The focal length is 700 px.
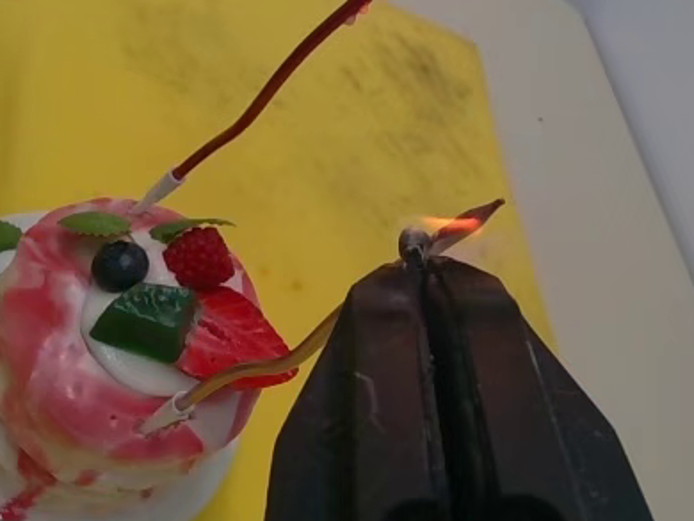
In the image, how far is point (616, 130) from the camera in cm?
71.6

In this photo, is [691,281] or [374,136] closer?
[374,136]

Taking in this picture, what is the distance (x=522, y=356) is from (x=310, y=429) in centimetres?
2.4

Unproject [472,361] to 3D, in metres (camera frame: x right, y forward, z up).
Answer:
(0.013, 0.073, -0.010)

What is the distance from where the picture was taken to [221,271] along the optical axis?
0.201m

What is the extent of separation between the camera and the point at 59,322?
183mm

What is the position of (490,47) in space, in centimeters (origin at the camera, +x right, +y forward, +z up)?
(13.3, 62.6, 19.8)

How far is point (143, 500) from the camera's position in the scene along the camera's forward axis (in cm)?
22.5

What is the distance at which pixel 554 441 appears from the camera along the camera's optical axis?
6.6 cm

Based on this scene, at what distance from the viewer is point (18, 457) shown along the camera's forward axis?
0.645ft

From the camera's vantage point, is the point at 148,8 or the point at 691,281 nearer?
the point at 148,8

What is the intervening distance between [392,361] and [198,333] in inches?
5.06

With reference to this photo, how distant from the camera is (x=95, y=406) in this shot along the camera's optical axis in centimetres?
18.1

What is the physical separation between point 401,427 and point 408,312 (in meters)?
0.017

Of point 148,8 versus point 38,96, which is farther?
point 148,8

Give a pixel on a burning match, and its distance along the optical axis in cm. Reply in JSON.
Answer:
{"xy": [452, 226], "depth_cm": 11.2}

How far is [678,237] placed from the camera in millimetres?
689

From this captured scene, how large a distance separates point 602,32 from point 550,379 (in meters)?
0.851
